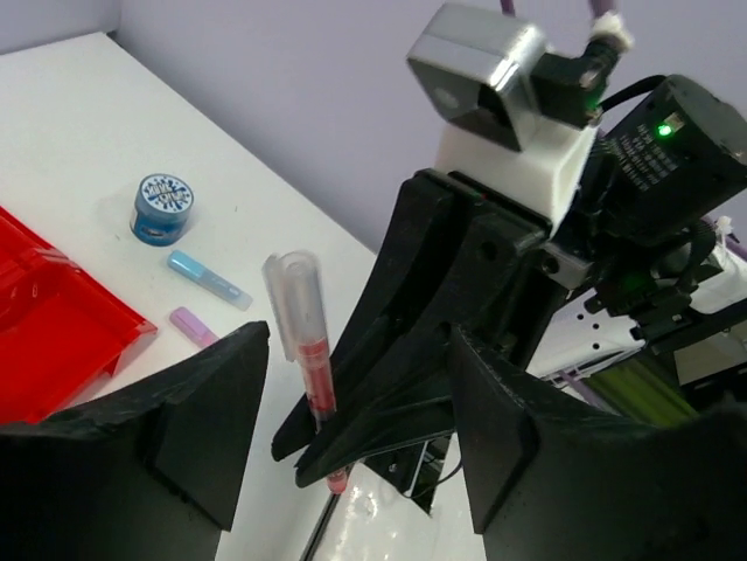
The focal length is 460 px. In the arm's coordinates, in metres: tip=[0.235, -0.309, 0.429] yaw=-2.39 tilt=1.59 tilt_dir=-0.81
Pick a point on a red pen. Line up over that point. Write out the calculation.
Red pen: pixel (292, 275)
Where the gripper would land: (138, 549)
Gap right in the image ≈ -0.030 m, ignoring height (the point only appears right of the landing spot because of the viewpoint)
Gap up in the image ≈ -0.002 m
Image right, in the arm's axes = (cos(yaw), sin(yaw)) = (cos(-2.39), sin(-2.39)) = (-0.731, -0.683)
Image up, in the arm's axes = (-sin(yaw), cos(yaw)) = (0.683, -0.731)
Move = gap right * image right + gap up * image up = -0.030 * (-0.731, -0.683) + (-0.002) * (0.683, -0.731) = (0.021, 0.022) m
Goal = tip + move = (0.235, -0.309) + (0.021, 0.022) = (0.256, -0.287) m
Distance to move = sqrt(0.021^2 + 0.022^2) = 0.030 m
Lined up to begin with (within 0.02 m)? 0.030 >= 0.02, so no
